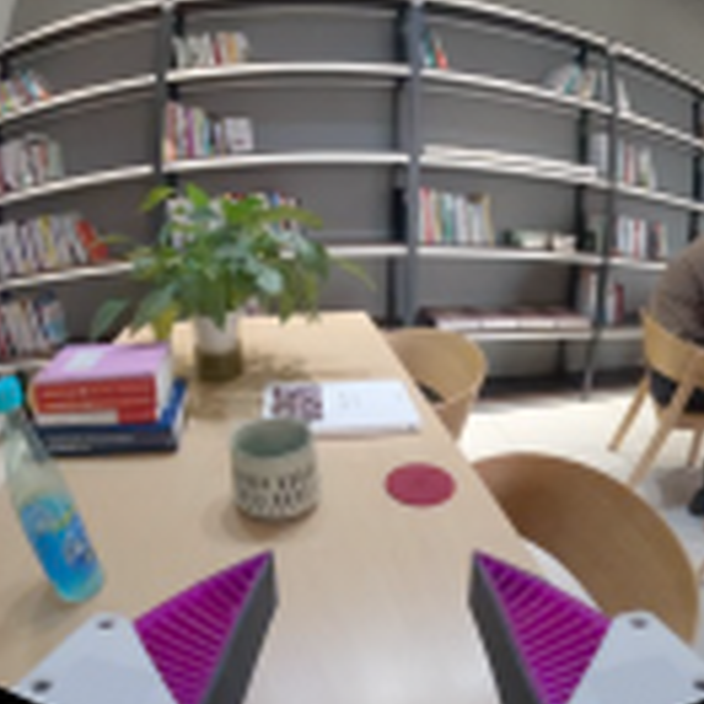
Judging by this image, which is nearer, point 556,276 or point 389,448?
point 389,448

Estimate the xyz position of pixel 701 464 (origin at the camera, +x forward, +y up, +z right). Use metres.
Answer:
(1.668, -0.500, 1.605)

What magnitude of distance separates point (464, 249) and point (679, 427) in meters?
1.215

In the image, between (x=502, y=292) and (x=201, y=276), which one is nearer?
(x=201, y=276)

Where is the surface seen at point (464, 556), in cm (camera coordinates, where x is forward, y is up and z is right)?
(45.2, -21.4, 11.8)

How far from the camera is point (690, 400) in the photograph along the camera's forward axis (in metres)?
1.374

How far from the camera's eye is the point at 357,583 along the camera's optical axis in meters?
0.420

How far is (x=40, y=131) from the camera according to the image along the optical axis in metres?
1.782

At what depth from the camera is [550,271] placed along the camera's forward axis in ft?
8.175

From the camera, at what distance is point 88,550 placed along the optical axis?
0.374 meters

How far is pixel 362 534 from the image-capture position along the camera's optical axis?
487 millimetres

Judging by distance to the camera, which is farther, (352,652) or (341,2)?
(341,2)

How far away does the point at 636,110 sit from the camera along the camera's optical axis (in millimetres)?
2140

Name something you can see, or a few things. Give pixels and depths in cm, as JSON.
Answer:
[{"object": "potted green plant", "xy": [233, 266], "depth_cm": 72.4}, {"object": "pale patterned cup", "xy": [276, 464], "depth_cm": 47.5}, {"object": "blue cap", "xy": [8, 389], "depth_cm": 30.9}, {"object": "wooden chair", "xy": [599, 523], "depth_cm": 57.7}, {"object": "small pink disc", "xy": [421, 480], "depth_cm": 58.0}, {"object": "light wooden table", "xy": [368, 583], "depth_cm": 42.0}]

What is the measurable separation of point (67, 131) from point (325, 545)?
92.32 inches

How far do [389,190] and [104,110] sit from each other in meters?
1.495

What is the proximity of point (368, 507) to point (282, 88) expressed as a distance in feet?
6.743

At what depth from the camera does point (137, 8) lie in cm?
145.9
